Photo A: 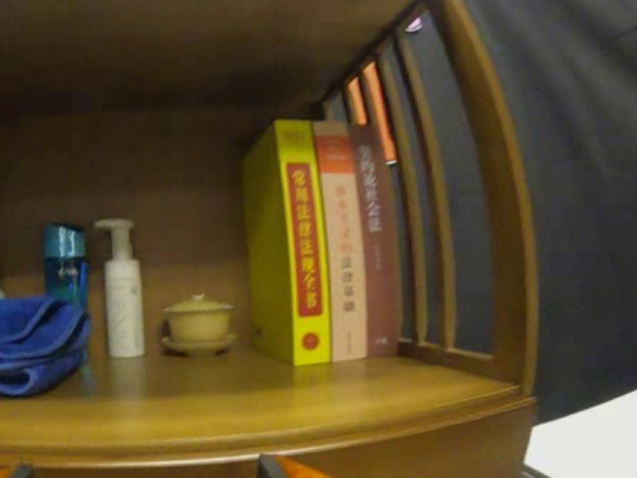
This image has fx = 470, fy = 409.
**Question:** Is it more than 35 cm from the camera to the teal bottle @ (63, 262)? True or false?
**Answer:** True.

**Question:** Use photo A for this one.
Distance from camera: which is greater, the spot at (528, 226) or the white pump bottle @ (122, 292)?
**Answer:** The white pump bottle @ (122, 292).

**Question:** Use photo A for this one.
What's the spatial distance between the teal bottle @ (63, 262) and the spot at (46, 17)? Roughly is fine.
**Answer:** Roughly 32 cm.

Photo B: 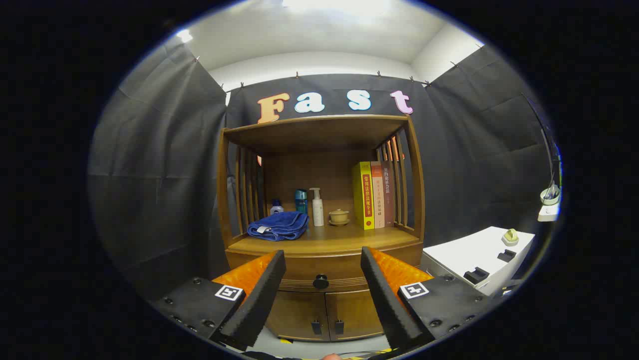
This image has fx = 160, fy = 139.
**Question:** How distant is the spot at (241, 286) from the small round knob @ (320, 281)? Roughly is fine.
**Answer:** Roughly 33 cm.

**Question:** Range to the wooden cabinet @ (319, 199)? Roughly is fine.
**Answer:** Roughly 72 cm.

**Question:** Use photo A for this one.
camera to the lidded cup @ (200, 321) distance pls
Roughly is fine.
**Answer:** Roughly 52 cm.

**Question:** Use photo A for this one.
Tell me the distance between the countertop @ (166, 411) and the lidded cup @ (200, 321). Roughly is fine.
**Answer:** Roughly 23 cm.

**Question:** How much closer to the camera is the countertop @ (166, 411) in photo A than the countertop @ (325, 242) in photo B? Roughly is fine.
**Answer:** 18 cm.

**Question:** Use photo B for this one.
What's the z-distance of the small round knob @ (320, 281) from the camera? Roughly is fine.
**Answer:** Roughly 34 cm.

